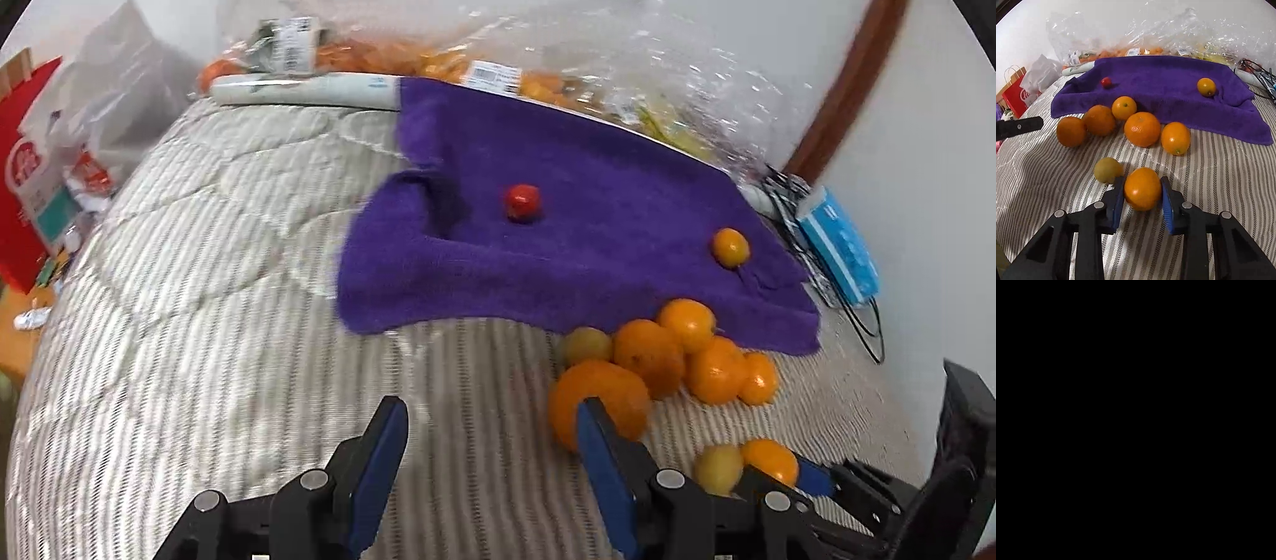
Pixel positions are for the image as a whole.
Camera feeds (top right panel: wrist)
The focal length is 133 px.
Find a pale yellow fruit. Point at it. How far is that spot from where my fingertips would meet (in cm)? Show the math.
Where the fingertips would meet: pixel (1144, 183), depth ≈ 12.9 cm
Pale yellow fruit: pixel (1108, 170), depth ≈ 12.0 cm
Ahead = object depth - fingertip depth = 12.0 - 12.9 = -0.9 cm
Right of the fingertips ≈ -3.4 cm
Down from the fingertips ≈ -1.4 cm
Total distance = √(ahead² + right² + down²) = √((-0.9)² + (-3.4)² + (-1.4)²) = 3.8 cm
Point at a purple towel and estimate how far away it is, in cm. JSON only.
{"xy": [1162, 94], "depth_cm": 15.5}
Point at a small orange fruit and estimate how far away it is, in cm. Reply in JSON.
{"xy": [1205, 86], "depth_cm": 18.3}
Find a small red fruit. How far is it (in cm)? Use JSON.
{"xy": [1105, 81], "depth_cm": 23.7}
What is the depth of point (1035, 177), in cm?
14.2
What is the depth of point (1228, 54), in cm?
22.3
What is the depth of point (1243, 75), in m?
0.235
